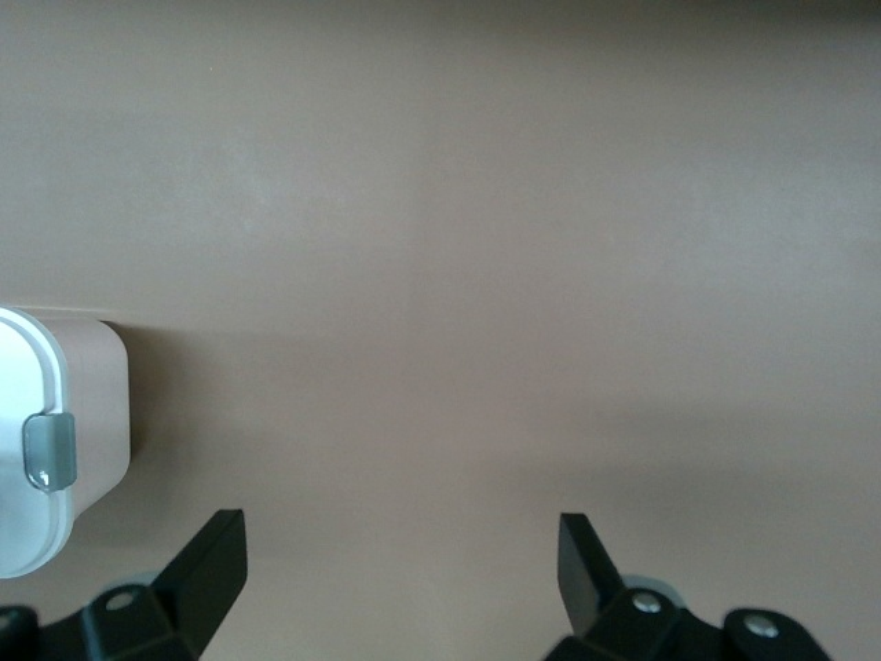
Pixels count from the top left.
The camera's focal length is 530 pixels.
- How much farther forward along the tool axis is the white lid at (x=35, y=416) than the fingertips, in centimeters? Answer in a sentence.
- For the fingertips to be even with the white lid at (x=35, y=416), the arm must advance 25.6 centimeters.
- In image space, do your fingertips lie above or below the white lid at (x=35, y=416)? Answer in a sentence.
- In the frame, the fingertips are below the white lid at (x=35, y=416).
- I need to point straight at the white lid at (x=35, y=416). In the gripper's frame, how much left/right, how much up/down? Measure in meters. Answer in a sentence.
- In the tool frame, pointing the fingers straight at the white lid at (x=35, y=416) calls for a shift of 0.312 meters left and 0.037 meters down.
